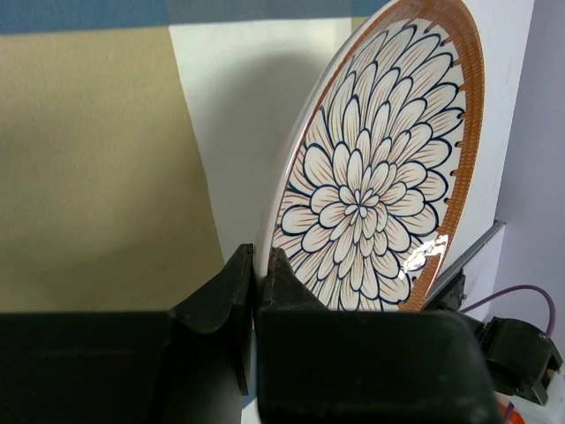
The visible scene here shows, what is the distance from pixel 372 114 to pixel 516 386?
0.406 meters

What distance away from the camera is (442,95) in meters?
0.203

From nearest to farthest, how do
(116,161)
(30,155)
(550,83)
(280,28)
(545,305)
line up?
(30,155), (116,161), (280,28), (550,83), (545,305)

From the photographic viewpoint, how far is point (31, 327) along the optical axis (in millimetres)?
33

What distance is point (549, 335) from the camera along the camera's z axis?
67.1 centimetres

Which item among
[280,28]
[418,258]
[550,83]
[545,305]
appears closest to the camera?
[280,28]

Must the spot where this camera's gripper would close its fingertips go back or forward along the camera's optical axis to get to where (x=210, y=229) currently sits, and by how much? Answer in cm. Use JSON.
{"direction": "forward", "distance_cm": 5.6}

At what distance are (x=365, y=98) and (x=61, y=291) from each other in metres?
0.170

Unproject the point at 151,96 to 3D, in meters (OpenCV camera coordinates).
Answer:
(-0.059, -0.056, 0.163)

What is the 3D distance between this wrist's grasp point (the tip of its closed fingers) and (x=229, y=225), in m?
0.069

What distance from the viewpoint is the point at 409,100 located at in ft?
0.638

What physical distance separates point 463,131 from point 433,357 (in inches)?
9.07

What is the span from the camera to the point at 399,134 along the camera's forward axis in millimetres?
205

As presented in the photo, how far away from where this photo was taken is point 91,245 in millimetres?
162

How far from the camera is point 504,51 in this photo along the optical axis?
0.442m

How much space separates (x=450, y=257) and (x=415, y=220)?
1.035ft

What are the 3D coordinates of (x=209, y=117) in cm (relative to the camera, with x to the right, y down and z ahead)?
(-3.6, -5.2, 18.7)

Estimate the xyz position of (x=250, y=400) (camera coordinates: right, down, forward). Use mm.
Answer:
(-20, 143, 266)

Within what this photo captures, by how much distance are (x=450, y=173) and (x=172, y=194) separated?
186 mm

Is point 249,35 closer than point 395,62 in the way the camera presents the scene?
No

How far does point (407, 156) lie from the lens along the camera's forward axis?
22.0 centimetres

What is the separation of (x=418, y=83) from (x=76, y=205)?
0.606 ft

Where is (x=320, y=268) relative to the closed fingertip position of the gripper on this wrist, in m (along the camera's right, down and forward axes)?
(0.029, 0.012, 0.039)

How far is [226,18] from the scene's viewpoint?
178mm

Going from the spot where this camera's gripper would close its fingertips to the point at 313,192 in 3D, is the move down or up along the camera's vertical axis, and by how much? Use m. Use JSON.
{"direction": "up", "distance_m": 0.028}

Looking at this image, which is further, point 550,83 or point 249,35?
point 550,83

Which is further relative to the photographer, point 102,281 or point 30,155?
point 102,281
